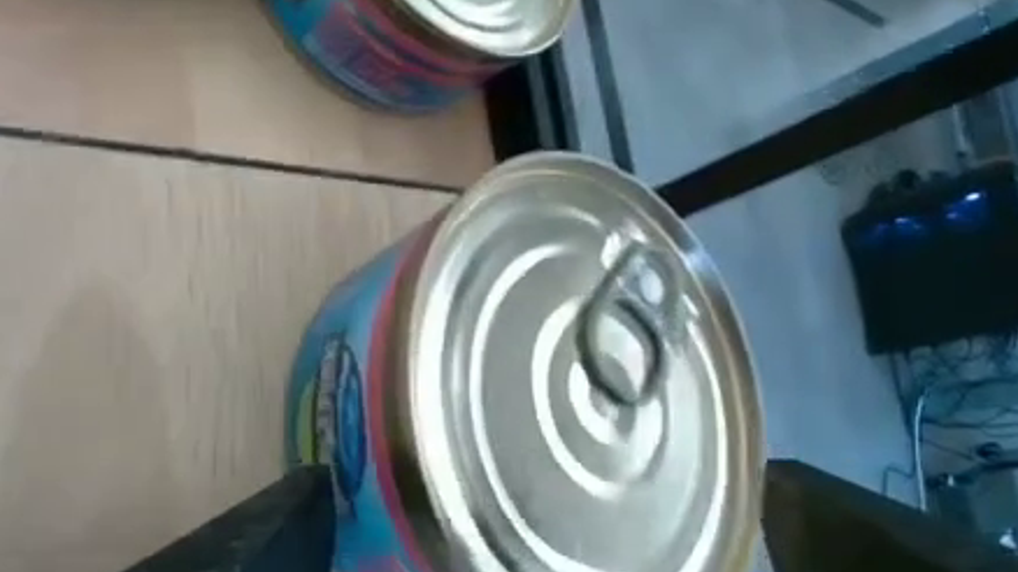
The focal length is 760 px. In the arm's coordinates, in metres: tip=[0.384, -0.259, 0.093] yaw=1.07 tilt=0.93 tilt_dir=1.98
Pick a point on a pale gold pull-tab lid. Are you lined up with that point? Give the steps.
Pale gold pull-tab lid: pixel (598, 391)
Spot straight below the gripper: (541, 509)
Offset right in the image: about 0.011 m
Offset up in the image: about 0.020 m
Image right, in the arm's axes = (cos(yaw), sin(yaw)) = (cos(1.07), sin(1.07)) = (0.480, 0.877)
Image up, in the arm's axes = (-sin(yaw), cos(yaw)) = (-0.877, 0.480)
Move = offset right * image right + offset up * image up = 0.011 * (0.480, 0.877) + 0.020 * (-0.877, 0.480) = (-0.012, 0.019) m
Target = tip + move = (0.384, -0.259) + (-0.012, 0.019) = (0.372, -0.240) m
Length of the move = sqrt((-0.012)^2 + 0.019^2) = 0.022 m
Lined up (within 0.02 m)? 0.022 >= 0.02, so no
